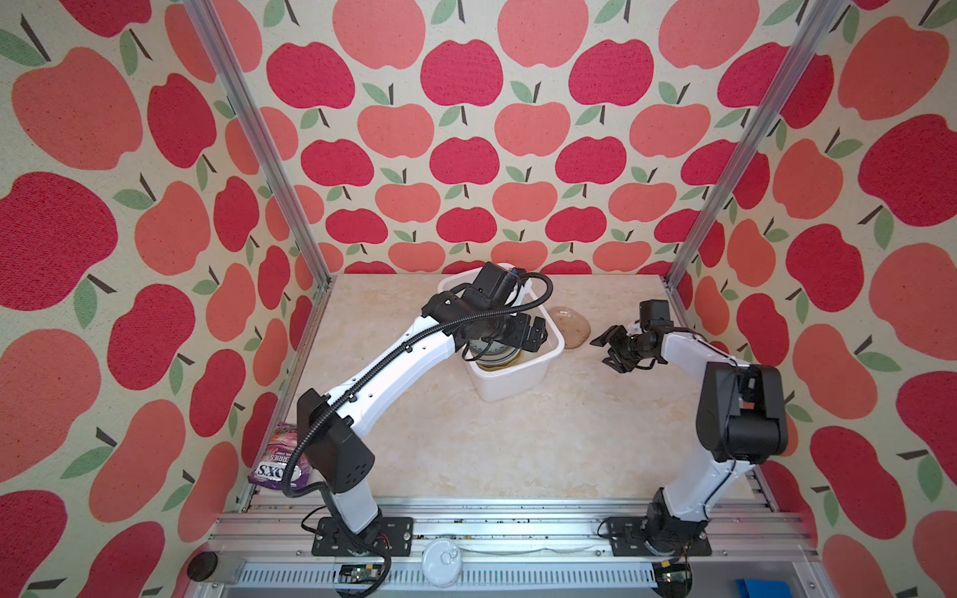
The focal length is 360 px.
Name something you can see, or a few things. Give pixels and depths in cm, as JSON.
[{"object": "white round cap", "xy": [442, 557], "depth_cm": 68.2}]
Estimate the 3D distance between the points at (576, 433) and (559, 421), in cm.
4.8
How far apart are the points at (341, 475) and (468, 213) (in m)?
0.82
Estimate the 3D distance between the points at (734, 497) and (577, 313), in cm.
57.4
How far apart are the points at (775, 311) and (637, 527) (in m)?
0.57
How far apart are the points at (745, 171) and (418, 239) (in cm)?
91.6
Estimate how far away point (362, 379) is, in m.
0.46
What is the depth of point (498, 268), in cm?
57.7
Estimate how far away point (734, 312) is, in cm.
97.5
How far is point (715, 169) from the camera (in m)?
0.97
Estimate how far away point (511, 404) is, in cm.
94.8
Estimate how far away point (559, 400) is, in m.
0.96
